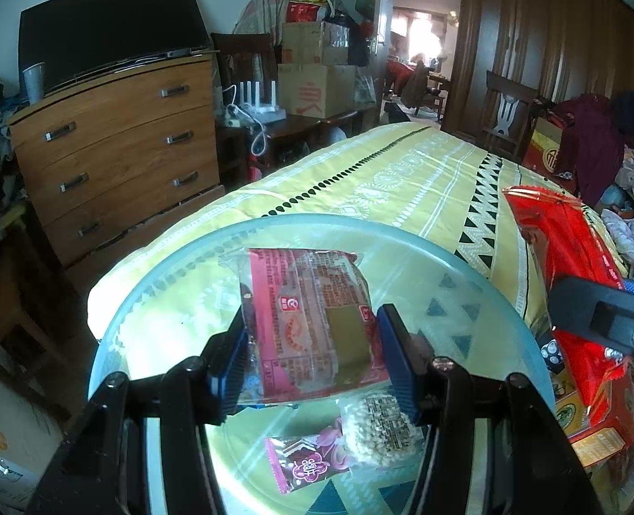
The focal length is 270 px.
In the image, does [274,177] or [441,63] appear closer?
[274,177]

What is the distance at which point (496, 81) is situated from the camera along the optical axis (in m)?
1.292

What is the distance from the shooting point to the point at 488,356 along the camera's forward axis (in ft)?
0.710

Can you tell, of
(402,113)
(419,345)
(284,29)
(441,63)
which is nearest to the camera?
(419,345)

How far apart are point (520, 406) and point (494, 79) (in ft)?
7.003

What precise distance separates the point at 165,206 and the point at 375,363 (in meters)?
1.054

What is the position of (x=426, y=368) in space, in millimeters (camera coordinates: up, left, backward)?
(-33, -32, -72)

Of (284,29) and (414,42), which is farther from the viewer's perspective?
(414,42)

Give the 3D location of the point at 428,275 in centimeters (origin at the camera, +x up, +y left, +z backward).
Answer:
(-2.0, -11.8, -27.2)

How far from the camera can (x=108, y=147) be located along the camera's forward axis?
2.046 ft

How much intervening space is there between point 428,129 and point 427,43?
151.84 inches

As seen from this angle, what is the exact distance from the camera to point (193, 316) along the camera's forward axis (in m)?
0.282

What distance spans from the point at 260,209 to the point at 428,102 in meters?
4.108

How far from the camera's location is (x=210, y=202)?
1.106 meters

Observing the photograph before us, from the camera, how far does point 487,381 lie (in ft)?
0.216

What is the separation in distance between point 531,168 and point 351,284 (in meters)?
1.806

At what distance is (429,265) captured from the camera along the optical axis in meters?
0.268

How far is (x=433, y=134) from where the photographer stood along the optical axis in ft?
3.322

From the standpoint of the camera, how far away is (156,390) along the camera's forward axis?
64 mm

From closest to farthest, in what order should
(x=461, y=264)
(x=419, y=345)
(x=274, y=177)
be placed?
(x=419, y=345)
(x=461, y=264)
(x=274, y=177)

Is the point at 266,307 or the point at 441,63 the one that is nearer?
the point at 266,307

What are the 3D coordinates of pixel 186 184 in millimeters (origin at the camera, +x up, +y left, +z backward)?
(286, 518, -967)

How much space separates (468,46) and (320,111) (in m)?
1.277
